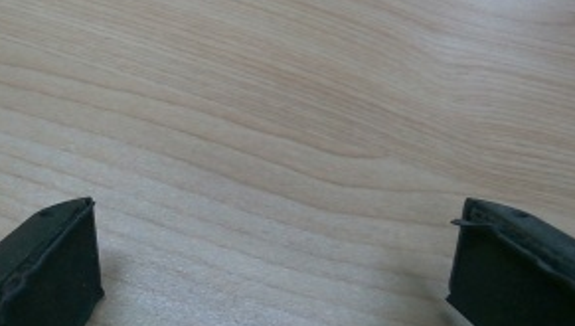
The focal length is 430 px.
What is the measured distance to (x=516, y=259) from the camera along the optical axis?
0.074 m

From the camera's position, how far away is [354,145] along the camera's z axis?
0.129 meters

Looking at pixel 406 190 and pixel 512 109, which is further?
pixel 512 109

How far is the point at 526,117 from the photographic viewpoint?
0.483 feet

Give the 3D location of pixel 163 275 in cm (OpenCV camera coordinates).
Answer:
(-3.0, 2.7, 9.9)

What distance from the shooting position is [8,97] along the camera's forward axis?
0.118 meters

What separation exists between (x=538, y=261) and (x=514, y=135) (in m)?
0.081

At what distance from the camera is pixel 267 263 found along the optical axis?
0.105 meters

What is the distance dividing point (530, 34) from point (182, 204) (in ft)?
0.469

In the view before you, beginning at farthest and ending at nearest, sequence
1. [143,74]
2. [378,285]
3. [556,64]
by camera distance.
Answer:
[556,64] → [143,74] → [378,285]

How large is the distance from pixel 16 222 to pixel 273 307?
0.220 feet

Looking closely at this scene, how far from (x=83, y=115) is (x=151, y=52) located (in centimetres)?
3.1

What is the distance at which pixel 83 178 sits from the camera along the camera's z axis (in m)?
0.109

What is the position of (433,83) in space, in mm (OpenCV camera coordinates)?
(47, -26, 149)

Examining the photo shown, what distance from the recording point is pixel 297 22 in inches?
6.09

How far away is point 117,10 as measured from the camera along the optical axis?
0.144 meters

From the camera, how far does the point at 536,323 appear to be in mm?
71

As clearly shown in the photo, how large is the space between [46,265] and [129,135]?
62 mm

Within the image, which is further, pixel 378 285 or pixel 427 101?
pixel 427 101

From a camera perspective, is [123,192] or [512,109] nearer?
[123,192]

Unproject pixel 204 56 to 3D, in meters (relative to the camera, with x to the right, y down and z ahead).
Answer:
(-0.027, -0.034, 0.139)

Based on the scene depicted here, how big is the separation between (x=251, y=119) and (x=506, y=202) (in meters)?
0.076

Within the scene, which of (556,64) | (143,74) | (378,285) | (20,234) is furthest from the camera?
(556,64)
